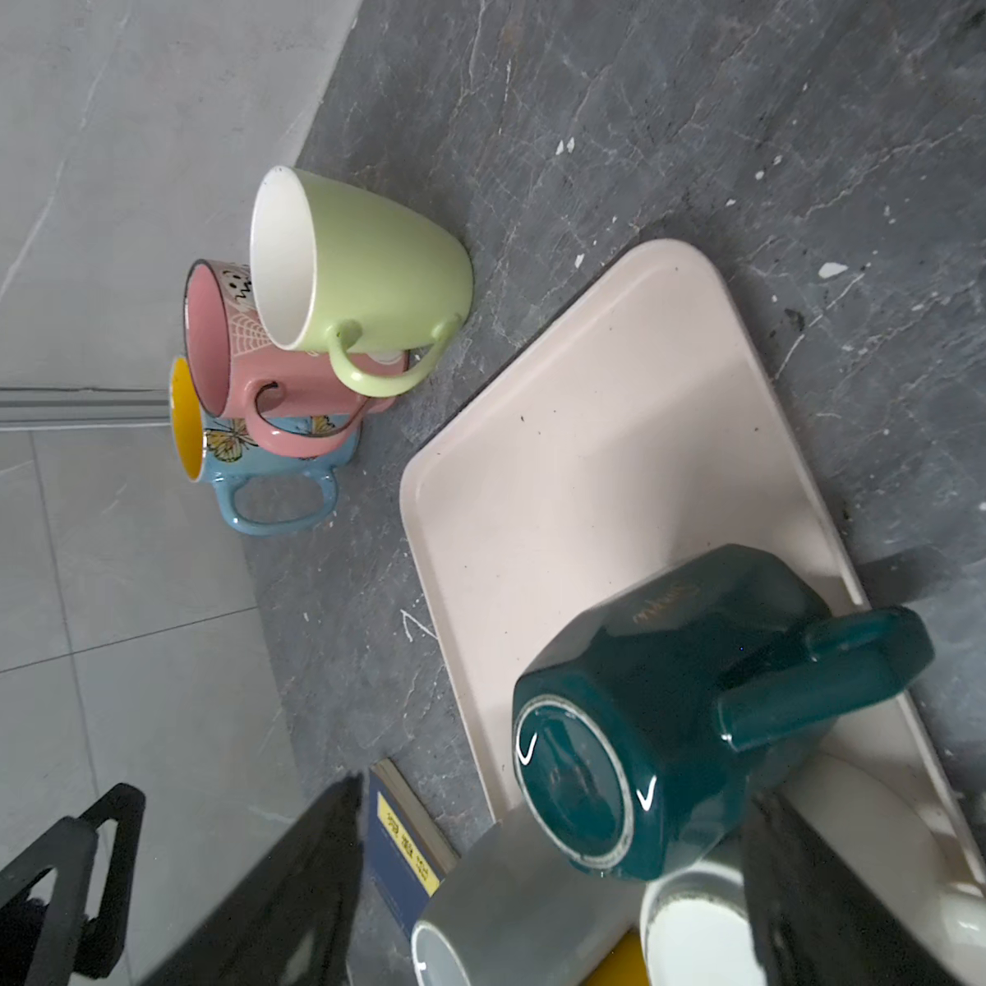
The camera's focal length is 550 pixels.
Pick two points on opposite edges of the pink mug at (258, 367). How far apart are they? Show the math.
Physical span ≈ 13.9 cm
Edges: (184, 300), (342, 444)
Span in the image = √((342 − 184)² + (444 − 300)²) = 214 px
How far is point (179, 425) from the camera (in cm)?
41.9
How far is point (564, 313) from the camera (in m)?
0.270
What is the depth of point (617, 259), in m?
0.263
